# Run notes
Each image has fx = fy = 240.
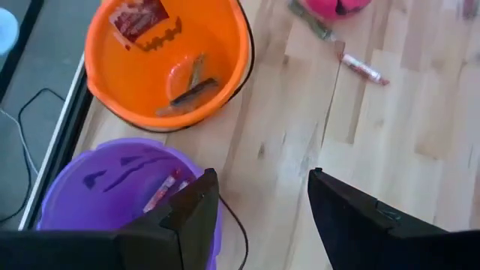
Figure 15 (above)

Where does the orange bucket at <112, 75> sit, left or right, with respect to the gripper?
left
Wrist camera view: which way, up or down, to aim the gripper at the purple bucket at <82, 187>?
down
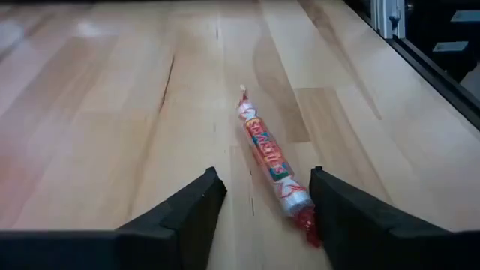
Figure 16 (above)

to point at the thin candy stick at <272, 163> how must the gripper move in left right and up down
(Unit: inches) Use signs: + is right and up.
(0.1, 0.3)
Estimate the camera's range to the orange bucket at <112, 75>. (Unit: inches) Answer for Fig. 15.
10.5
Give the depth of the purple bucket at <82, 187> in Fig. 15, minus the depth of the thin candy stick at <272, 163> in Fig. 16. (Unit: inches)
6.1
